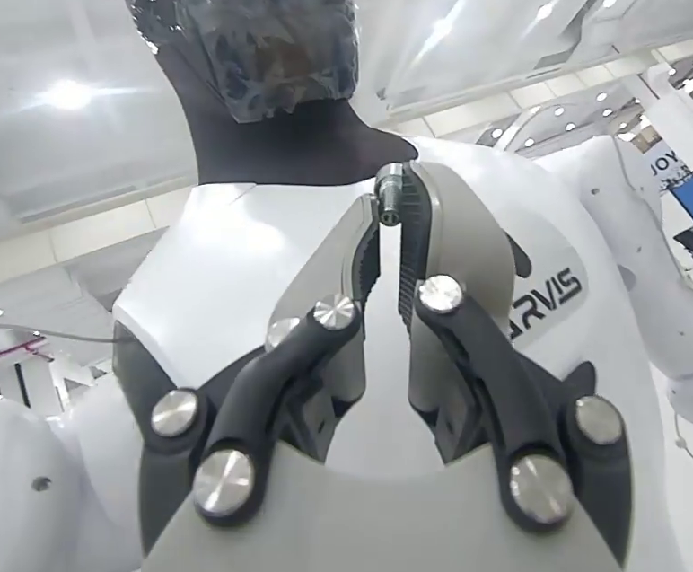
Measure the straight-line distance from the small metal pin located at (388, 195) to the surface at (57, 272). 5299 mm
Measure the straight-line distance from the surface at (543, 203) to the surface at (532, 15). 6114 mm
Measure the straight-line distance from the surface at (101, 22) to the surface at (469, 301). 4192 mm
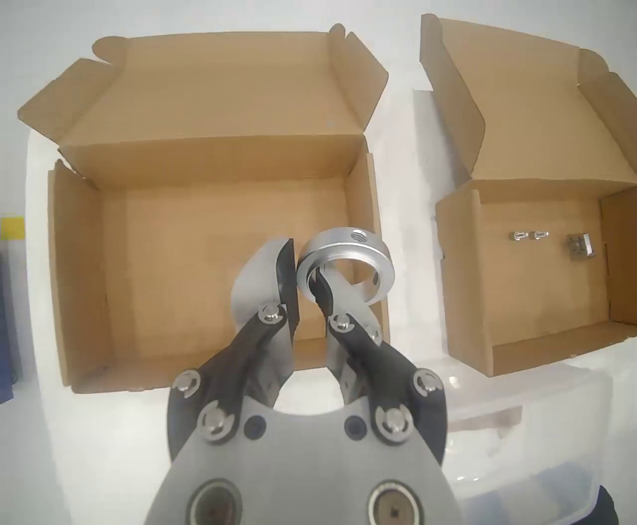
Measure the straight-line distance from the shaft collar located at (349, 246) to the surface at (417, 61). 394 mm
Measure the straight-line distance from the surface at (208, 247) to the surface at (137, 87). 229 mm
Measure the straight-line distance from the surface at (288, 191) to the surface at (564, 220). 422 mm
